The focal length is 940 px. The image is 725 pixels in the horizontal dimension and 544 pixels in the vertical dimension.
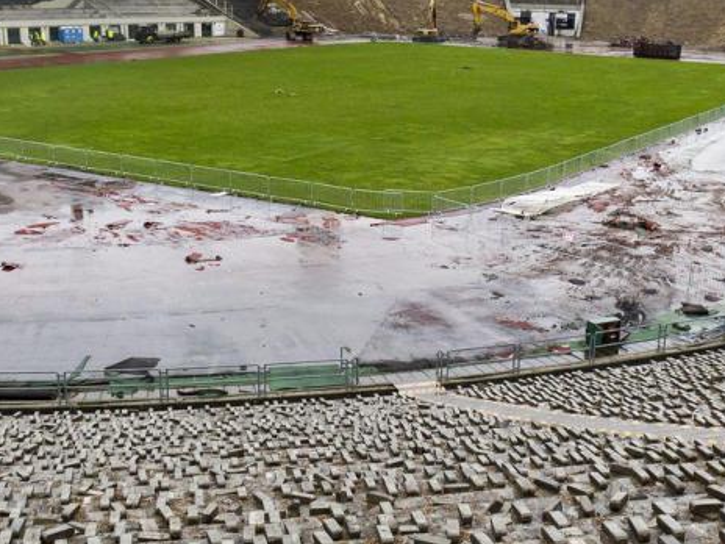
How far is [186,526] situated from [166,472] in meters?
3.31

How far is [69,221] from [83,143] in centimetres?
1546

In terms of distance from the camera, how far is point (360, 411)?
2026 cm

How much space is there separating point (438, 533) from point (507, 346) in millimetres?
13892

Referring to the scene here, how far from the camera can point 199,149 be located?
50820 mm

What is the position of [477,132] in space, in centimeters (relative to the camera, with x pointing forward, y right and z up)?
(5700, 699, 838)

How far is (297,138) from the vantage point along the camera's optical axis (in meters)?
54.1

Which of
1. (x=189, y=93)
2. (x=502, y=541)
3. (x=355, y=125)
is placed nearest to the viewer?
(x=502, y=541)

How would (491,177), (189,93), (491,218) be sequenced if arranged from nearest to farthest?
(491,218), (491,177), (189,93)

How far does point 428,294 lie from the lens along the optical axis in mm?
29942

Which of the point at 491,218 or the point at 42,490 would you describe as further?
the point at 491,218

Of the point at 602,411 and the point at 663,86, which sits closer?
the point at 602,411

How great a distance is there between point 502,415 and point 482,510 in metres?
7.40

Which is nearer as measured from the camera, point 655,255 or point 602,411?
point 602,411

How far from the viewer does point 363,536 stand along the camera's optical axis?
11.5m

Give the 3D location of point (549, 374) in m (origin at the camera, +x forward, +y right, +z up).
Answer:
(23.45, 4.76, -2.61)

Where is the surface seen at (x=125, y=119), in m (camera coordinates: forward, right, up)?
(59.71, -14.60, 9.35)

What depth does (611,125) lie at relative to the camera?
60203 mm

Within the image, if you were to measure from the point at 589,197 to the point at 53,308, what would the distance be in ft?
80.0

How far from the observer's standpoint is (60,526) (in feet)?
39.3

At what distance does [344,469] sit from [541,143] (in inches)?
1644

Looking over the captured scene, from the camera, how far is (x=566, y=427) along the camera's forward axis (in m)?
17.8

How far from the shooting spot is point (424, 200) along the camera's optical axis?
132 feet
